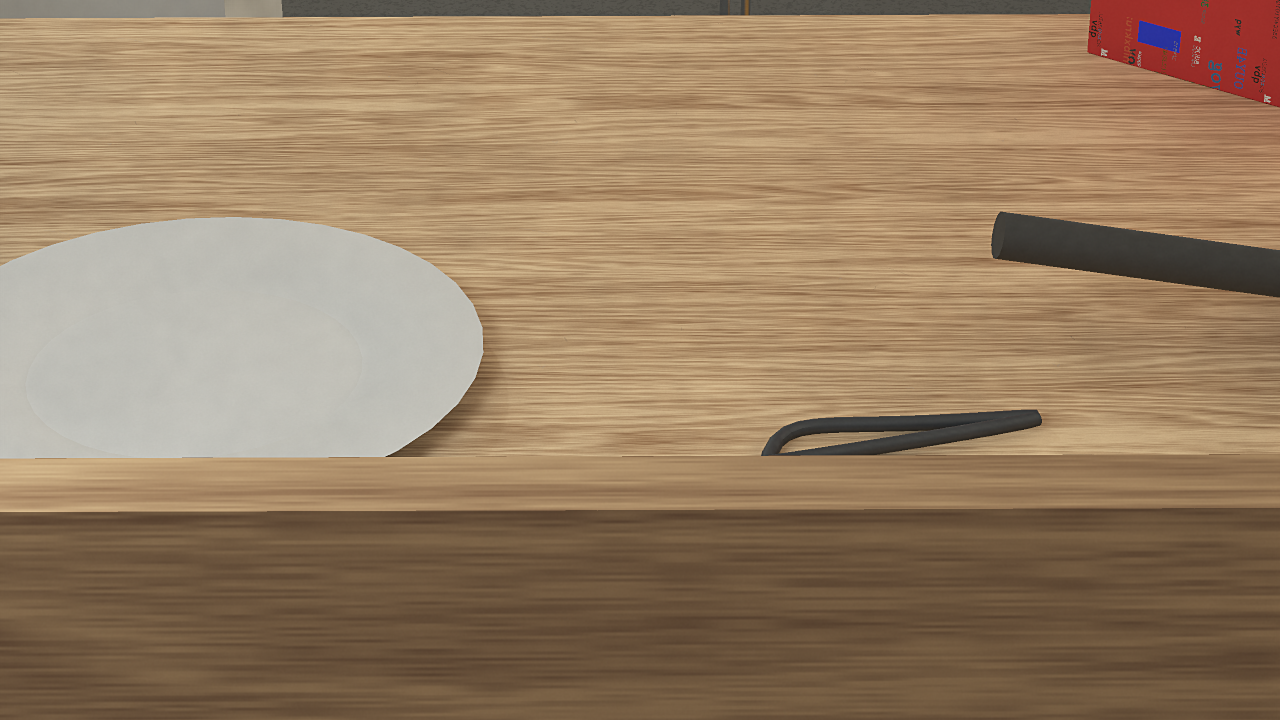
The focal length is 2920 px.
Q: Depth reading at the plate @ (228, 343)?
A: The depth is 1.36 m.
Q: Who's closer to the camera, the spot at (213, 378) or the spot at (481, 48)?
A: The spot at (213, 378) is the nearer one.
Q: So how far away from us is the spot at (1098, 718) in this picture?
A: Approximately 0.60 m.
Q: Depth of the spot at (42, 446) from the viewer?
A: Depth: 1.27 m.
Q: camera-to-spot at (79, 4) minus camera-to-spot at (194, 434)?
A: My estimate is 1.30 m.
